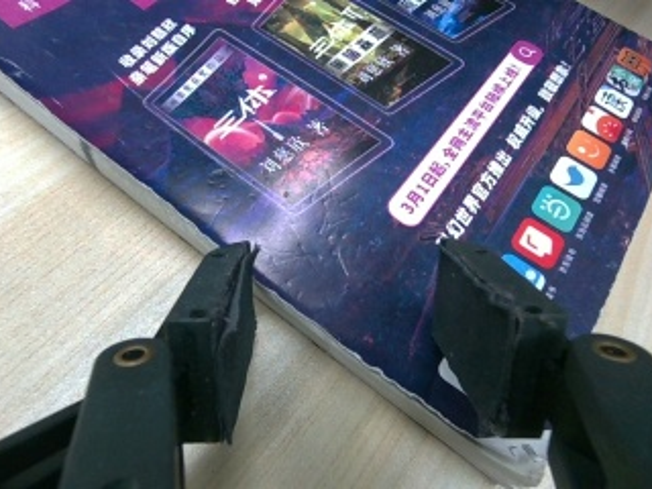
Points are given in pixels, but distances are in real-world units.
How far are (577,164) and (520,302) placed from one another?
0.265ft

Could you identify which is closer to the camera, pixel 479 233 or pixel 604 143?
pixel 479 233

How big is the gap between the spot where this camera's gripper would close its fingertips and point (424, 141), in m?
0.042

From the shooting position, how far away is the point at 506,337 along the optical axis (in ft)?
0.224

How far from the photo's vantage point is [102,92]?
10.9 centimetres

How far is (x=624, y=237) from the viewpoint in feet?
0.384

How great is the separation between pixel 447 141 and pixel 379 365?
68 millimetres

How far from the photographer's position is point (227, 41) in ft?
0.428

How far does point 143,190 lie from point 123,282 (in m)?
0.027

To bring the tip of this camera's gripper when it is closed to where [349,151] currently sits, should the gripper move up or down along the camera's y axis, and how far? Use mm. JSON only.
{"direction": "up", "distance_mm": 32}

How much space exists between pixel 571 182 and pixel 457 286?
0.065 meters

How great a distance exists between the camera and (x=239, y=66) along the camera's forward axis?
0.126m

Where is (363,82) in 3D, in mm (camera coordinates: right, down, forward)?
(11, -49, 133)

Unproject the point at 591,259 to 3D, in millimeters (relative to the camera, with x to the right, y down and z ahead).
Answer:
(65, 4, 110)

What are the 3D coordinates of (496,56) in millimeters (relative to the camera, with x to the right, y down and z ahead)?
(58, -64, 152)

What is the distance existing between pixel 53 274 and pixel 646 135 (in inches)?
7.13

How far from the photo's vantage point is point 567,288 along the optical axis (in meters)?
0.104

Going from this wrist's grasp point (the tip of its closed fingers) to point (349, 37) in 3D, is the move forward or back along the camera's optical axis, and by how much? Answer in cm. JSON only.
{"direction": "forward", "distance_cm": 3.1}

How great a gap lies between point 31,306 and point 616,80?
0.642ft

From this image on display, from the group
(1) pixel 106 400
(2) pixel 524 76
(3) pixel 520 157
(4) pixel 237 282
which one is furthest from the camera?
(2) pixel 524 76

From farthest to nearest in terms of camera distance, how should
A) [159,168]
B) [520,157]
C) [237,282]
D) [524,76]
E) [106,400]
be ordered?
[524,76]
[520,157]
[159,168]
[237,282]
[106,400]

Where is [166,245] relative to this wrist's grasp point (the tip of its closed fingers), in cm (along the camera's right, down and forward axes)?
(-4.9, -0.7, 0.5)

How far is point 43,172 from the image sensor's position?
0.122 metres

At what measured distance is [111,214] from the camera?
120mm

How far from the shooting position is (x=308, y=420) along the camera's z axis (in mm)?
105

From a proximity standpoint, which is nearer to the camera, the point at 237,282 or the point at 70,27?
the point at 237,282

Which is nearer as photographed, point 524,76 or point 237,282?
point 237,282
